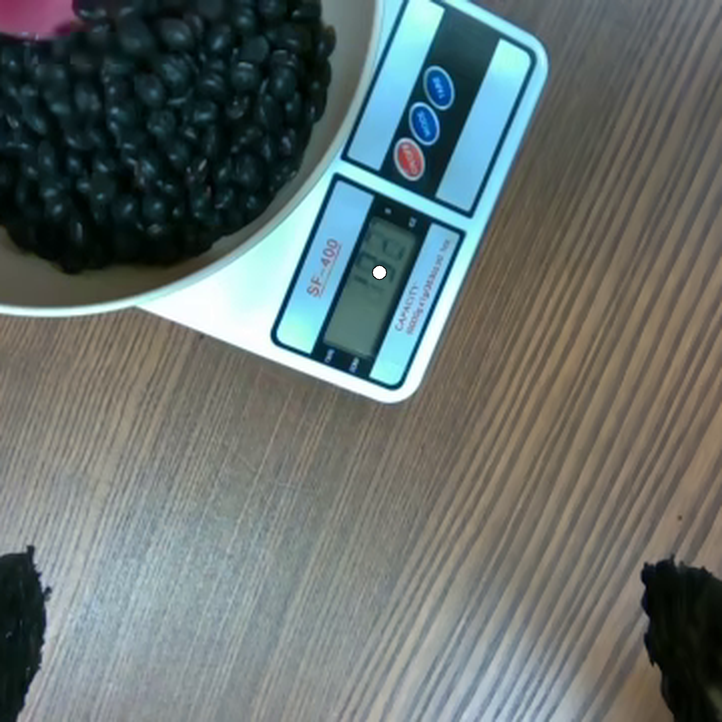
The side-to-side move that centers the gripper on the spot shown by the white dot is 8 millimeters to the right.
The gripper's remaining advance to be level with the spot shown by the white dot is 171 millimeters.
